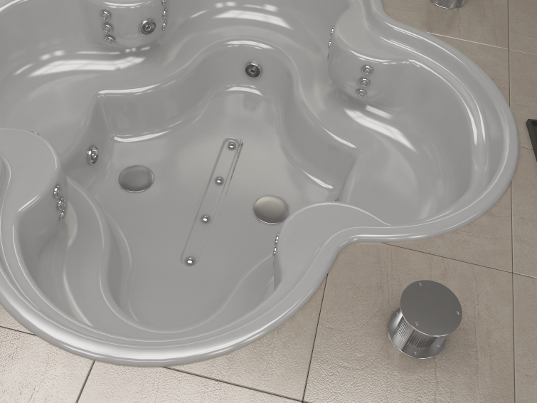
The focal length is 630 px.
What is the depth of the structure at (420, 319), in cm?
155.8
